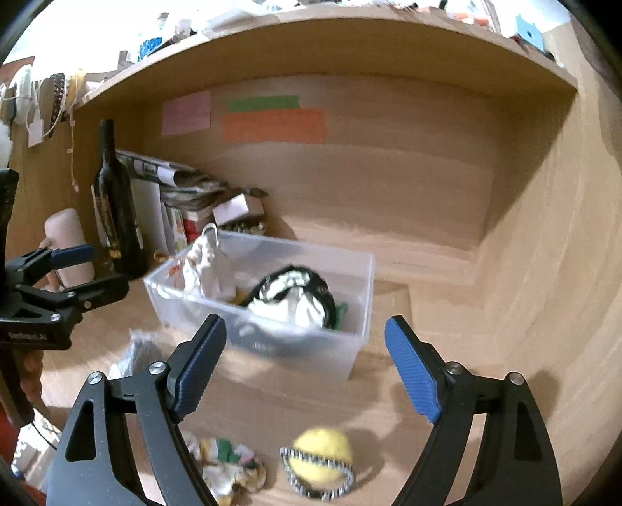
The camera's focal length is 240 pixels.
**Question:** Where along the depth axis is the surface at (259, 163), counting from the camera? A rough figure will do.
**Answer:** around 17 inches

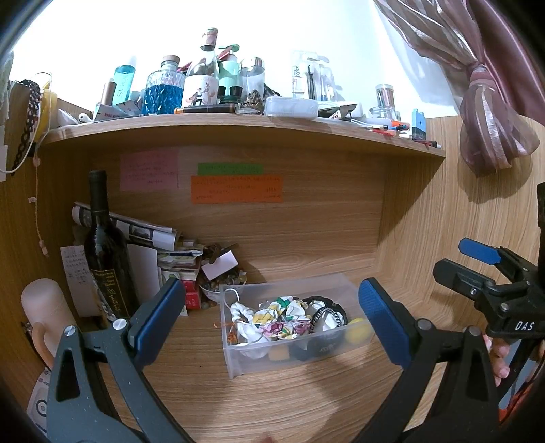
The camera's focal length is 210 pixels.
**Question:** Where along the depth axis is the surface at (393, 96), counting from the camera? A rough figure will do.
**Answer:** around 17 inches

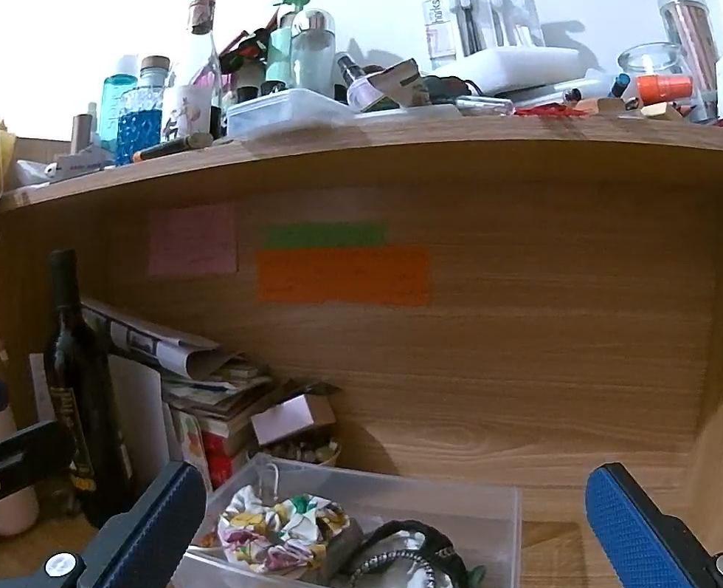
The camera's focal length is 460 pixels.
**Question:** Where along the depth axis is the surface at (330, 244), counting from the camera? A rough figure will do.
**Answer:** around 20 inches

